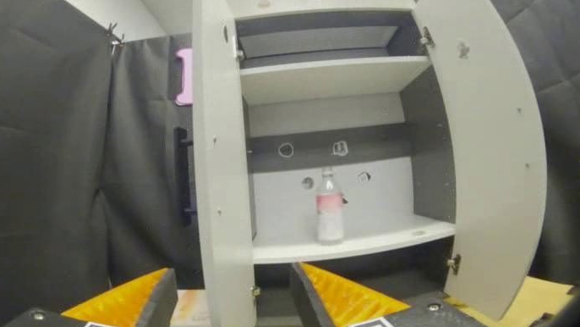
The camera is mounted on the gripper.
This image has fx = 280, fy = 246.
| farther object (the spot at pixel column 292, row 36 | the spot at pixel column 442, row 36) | The spot at pixel column 292, row 36 |
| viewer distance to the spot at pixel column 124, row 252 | 0.948 metres |
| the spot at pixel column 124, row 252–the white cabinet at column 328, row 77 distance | 1.094 metres |
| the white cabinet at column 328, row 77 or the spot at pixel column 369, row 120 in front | The white cabinet at column 328, row 77 |
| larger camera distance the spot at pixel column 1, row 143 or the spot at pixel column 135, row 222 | The spot at pixel column 135, row 222 |
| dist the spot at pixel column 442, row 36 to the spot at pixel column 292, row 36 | 0.425 metres |
